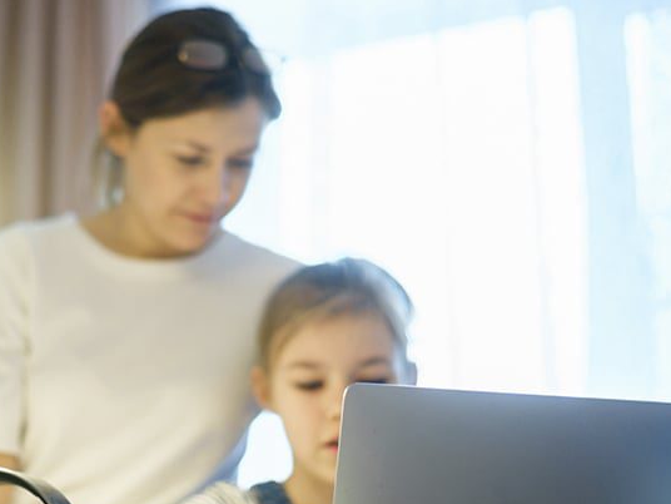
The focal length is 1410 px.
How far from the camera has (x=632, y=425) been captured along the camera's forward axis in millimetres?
933

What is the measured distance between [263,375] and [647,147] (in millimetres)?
1057

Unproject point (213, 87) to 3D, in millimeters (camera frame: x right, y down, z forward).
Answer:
(-155, -209, 1786)

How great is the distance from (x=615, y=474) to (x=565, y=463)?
1.6 inches

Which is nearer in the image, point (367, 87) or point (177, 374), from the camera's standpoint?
point (177, 374)

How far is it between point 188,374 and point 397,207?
96cm

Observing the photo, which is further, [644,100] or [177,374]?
[644,100]

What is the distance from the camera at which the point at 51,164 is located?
295cm

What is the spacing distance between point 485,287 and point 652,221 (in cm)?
32

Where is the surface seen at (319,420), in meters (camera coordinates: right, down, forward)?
(-0.02, 0.20, 1.66)

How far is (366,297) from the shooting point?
1.73 metres

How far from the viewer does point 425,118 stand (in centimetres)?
273

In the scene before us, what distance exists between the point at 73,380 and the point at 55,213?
1132 mm

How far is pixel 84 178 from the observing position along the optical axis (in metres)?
2.86

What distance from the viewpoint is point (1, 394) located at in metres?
1.75

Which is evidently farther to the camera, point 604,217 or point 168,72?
point 604,217

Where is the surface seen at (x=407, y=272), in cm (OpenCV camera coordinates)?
(14, 4, 268)

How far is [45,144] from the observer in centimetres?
298

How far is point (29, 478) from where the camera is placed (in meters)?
0.91

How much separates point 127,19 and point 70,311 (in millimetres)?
1218

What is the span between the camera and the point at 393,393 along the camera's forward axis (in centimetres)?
88
